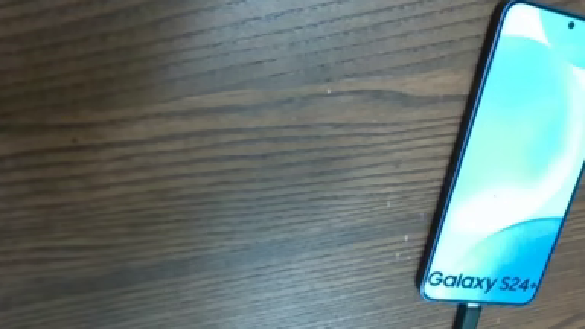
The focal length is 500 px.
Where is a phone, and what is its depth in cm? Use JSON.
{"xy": [555, 55], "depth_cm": 23.6}
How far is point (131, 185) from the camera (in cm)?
21.2
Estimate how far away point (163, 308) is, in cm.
23.7
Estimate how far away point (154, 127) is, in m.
0.206
